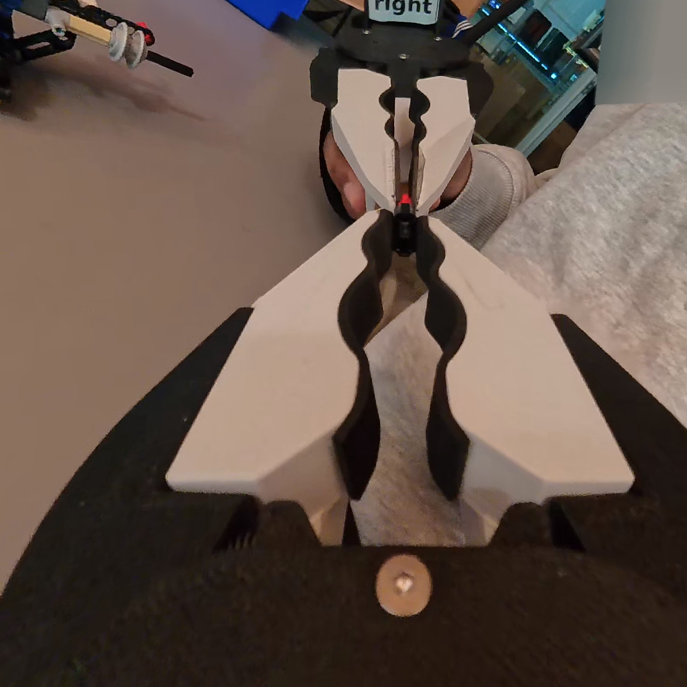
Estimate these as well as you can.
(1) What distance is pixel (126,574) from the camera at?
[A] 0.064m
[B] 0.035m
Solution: A
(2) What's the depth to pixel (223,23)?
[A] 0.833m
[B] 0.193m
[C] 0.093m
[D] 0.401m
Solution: D
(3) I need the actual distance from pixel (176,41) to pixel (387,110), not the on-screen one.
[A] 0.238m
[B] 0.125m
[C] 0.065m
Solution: A
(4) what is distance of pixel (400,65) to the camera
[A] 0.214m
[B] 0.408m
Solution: A
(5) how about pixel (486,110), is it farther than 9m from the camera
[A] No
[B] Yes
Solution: A
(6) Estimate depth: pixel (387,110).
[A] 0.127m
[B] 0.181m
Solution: B
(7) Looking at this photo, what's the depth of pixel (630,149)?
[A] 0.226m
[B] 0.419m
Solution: A
